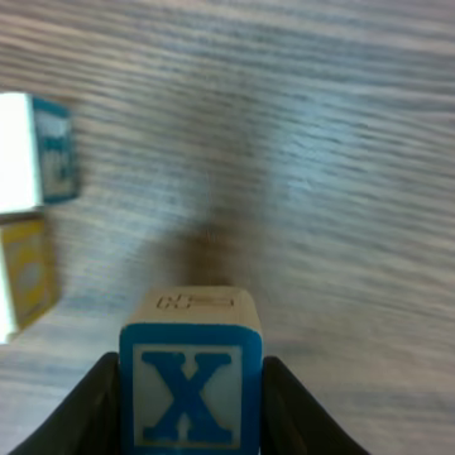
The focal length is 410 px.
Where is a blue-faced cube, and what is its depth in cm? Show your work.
Position in the image: (190, 340)
Edge pixels: (120, 370), (260, 370)
Apparent span = 260 - 120 = 140 px
Actual span: about 2.8 cm
Depth = focal length * actual span / apparent span = 410 * 2.8 / 140 = 8.2 cm
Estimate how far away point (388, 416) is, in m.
0.139
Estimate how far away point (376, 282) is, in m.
0.134
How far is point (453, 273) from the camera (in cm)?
13.2
